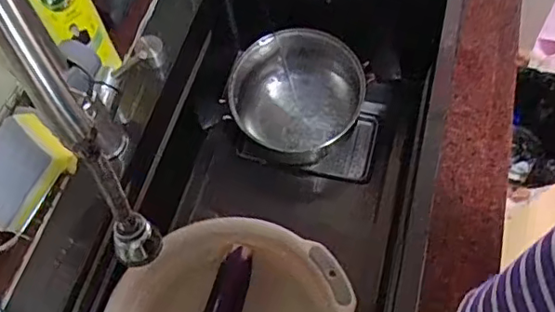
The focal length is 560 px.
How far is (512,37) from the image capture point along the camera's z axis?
728mm

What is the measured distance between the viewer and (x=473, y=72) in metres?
0.717

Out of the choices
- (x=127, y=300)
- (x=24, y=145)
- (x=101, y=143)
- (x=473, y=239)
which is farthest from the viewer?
(x=127, y=300)

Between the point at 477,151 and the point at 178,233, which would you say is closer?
the point at 477,151

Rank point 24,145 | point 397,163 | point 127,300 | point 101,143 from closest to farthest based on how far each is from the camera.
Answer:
1. point 24,145
2. point 101,143
3. point 127,300
4. point 397,163

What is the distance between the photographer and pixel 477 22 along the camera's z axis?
738 millimetres

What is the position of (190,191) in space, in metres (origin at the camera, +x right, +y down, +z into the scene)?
(-0.156, 0.064, 1.010)

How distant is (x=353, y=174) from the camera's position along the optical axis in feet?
3.096

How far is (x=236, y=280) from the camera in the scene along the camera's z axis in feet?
2.428

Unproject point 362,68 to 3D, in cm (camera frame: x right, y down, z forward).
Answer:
(13.1, -13.5, 87.2)

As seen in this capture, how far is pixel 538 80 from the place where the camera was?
1.146 m

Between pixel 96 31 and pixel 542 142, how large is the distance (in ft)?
3.219

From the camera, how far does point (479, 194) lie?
0.647m

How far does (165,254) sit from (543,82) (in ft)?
2.778

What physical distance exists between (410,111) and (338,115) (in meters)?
0.116

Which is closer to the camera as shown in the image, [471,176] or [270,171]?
[471,176]

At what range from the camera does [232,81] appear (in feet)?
2.857

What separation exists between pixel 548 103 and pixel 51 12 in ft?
3.257

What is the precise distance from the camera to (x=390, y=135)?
93.4cm

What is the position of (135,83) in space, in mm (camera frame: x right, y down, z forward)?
(-198, -101, 790)

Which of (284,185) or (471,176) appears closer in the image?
(471,176)

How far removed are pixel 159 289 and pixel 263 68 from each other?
0.393m

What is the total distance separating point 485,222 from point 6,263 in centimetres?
54.3
